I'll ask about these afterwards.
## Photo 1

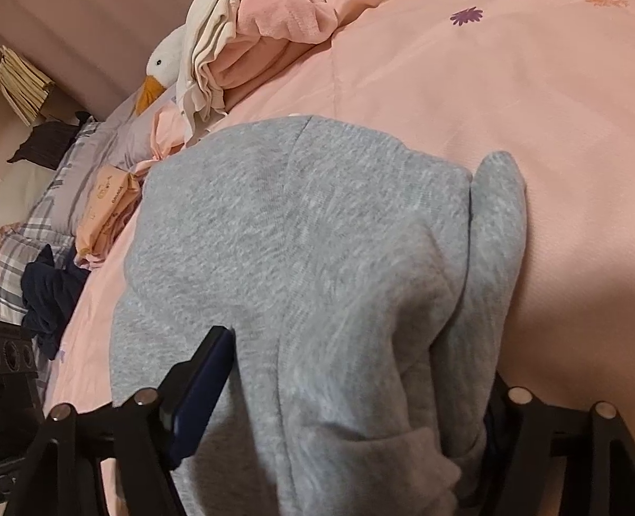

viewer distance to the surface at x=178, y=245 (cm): 15.8
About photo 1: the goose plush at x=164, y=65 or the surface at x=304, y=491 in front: surface at x=304, y=491
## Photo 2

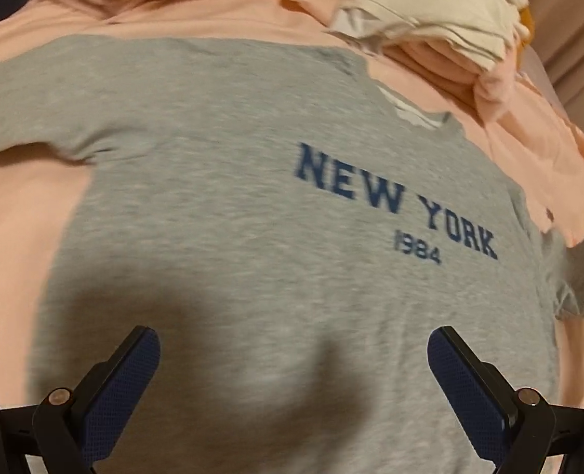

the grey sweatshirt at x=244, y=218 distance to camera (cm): 18.7
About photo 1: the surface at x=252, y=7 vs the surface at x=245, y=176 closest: surface at x=245, y=176
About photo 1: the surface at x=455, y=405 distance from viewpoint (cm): 7.6
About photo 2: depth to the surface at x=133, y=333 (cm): 9.6
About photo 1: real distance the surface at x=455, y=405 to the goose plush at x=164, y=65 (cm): 89.5
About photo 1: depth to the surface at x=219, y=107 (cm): 41.5
